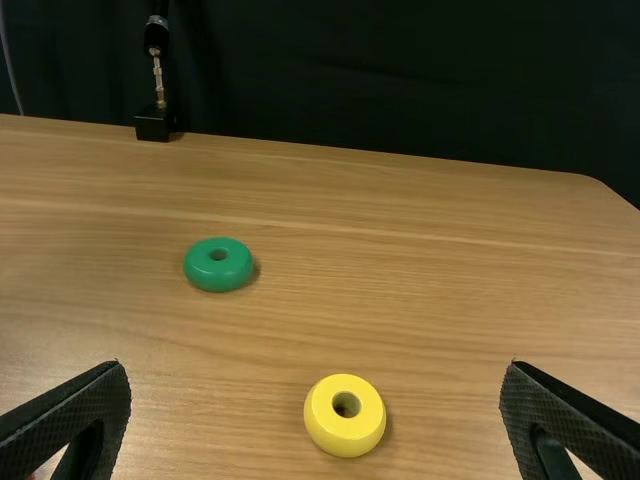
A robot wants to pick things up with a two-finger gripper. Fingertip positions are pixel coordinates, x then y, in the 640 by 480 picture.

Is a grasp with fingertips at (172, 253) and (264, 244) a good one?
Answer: No

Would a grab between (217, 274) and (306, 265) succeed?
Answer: No

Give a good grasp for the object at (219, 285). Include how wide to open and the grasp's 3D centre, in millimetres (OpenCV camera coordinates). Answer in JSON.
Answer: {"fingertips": [[172, 273], [265, 267]], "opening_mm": 79, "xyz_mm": [-81, 25, 336]}

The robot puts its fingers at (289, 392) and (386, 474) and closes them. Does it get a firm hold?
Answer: Yes

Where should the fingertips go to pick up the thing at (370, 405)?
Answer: [[287, 403], [399, 441]]

